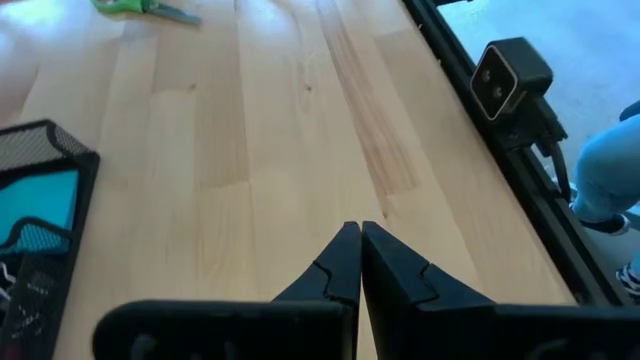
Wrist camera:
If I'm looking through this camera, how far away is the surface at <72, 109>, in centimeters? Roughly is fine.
33
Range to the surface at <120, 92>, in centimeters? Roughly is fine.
34
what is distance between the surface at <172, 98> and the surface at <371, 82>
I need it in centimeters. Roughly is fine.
20
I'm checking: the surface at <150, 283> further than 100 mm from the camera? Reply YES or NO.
YES
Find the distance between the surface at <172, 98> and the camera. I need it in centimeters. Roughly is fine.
32
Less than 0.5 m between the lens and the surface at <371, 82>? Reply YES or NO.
YES
